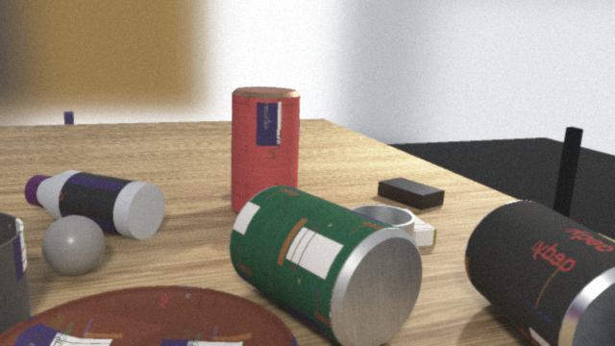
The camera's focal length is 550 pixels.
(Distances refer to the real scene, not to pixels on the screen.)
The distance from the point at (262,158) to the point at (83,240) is 18 centimeters.
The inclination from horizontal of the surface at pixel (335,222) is 18°.
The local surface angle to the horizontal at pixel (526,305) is 90°.
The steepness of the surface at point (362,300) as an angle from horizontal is 90°.
